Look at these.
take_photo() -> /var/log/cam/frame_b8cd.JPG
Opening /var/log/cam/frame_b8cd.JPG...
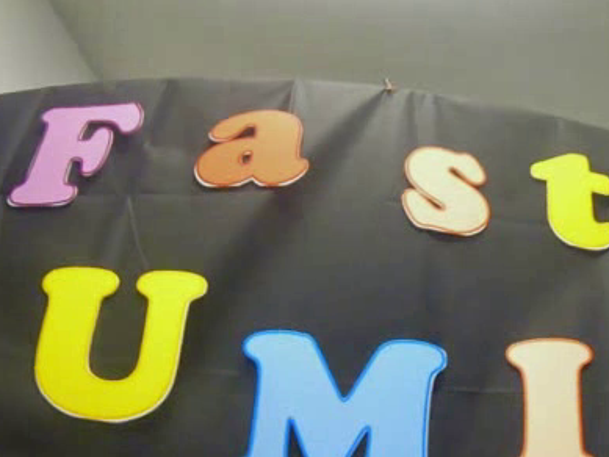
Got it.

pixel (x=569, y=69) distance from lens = 215.8 cm
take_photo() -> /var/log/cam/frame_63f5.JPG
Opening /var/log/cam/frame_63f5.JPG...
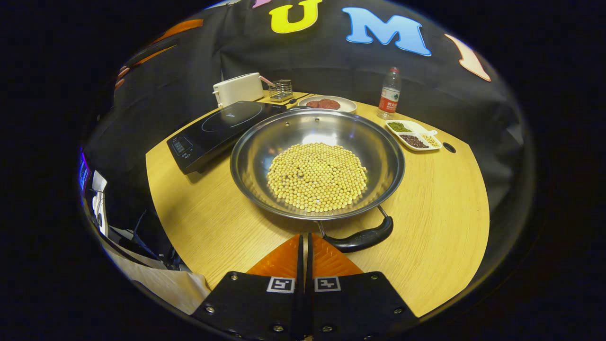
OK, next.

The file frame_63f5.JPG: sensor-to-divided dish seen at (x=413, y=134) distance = 35.8 cm
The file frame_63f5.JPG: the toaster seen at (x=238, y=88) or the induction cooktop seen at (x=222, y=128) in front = the induction cooktop
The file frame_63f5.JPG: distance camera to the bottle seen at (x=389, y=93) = 37.1 cm
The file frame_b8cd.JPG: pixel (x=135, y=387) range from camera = 80.1 cm
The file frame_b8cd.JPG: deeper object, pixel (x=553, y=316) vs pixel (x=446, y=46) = pixel (x=446, y=46)
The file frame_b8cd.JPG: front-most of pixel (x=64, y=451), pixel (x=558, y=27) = pixel (x=64, y=451)
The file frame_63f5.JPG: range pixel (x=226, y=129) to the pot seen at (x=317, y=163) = 25.0 cm
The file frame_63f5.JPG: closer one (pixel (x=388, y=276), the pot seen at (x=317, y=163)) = pixel (x=388, y=276)
